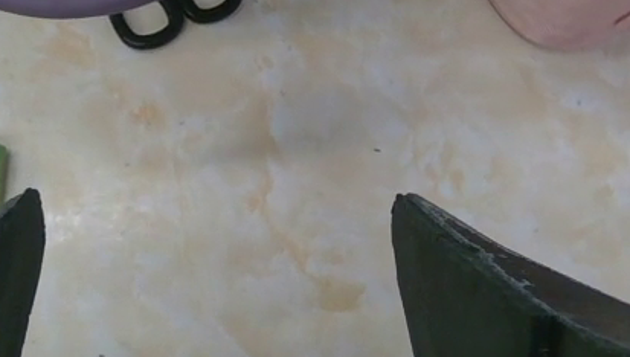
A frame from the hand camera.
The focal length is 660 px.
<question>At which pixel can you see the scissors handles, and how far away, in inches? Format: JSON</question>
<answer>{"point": [174, 19], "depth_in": 11.4}</answer>
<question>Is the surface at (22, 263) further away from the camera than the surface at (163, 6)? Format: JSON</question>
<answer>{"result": false}</answer>
